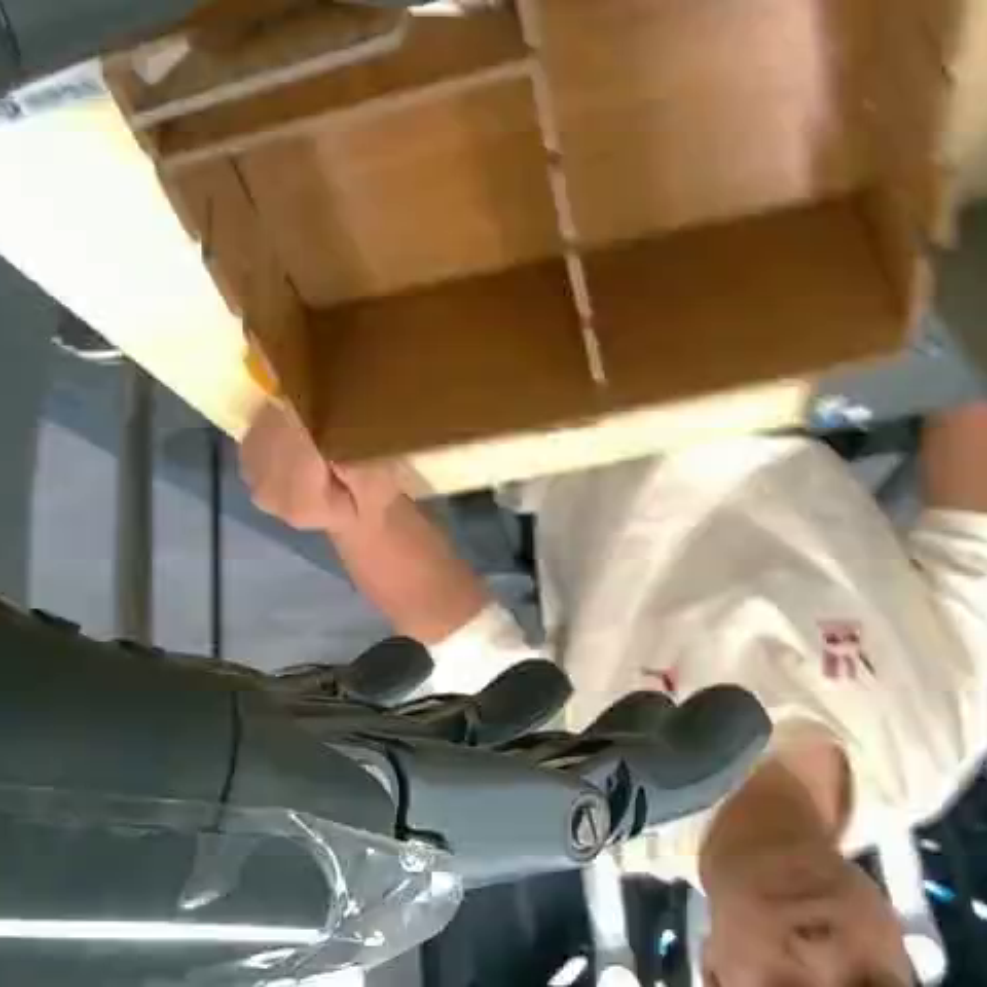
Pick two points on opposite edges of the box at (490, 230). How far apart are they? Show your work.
Actual size ≈ 19.8 cm
Endpoints: (192, 230), (934, 230)
Size in pixels = 934 - 192 = 742 px
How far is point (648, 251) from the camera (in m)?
0.287
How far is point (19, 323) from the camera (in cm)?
136.9
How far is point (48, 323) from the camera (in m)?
1.444
